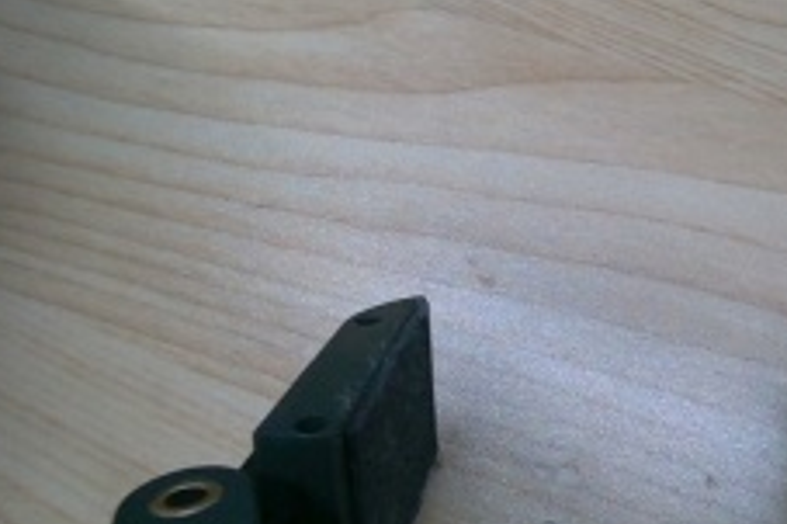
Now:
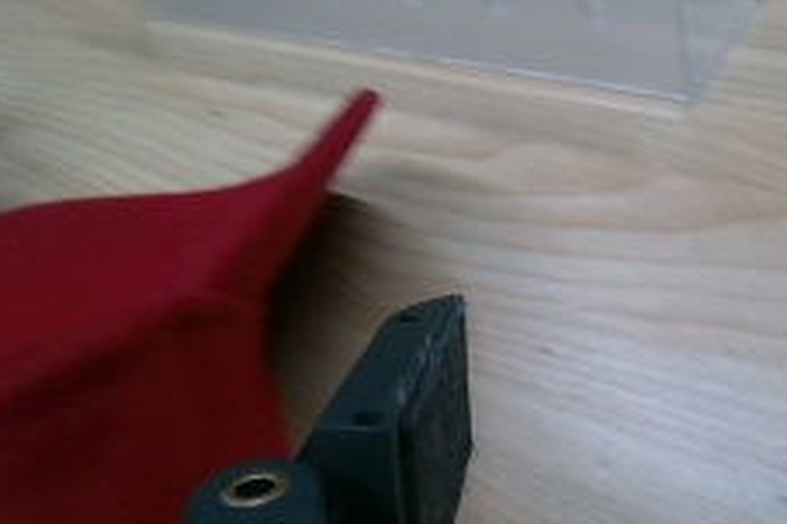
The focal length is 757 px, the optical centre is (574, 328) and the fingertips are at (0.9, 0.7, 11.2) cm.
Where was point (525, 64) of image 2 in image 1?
out of view
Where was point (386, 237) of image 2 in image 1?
out of view
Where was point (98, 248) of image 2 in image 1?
out of view
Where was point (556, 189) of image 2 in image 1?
[242, 19]
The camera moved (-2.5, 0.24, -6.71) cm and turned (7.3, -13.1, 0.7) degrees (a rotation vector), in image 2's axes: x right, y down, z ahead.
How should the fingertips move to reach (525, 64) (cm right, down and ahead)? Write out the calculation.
In image 1: out of view, so can't triangulate
Estimated depth ≈ 27.0 cm
Right of the camera = (x − centre x) × depth ÷ focal length = (525 − 574) × 27.0 ÷ 757 = -1.7 cm
Down from the camera = (y − centre y) × depth ÷ focal length = (64 − 328) × 27.0 ÷ 757 = -9.4 cm
From the fingertips = (right, down, depth) − fingertips = (-1.7, -9.4, 27.0) − (0.9, 0.7, 11.2) = (-2.6, -10.1, 15.8) cm
Between the fingers? no
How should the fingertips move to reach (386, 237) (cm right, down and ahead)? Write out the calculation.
In image 1: out of view, so can't triangulate
Estimated depth ≈ 24.0 cm
Right of the camera = (x − centre x) × depth ÷ focal length = (386 − 574) × 24.0 ÷ 757 = -6.0 cm
Down from the camera = (y − centre y) × depth ÷ focal length = (237 − 328) × 24.0 ÷ 757 = -2.9 cm
From the fingertips = (right, down, depth) − fingertips = (-6.0, -2.9, 24.0) − (0.9, 0.7, 11.2) = (-6.9, -3.6, 12.8) cm
Between the fingers? no
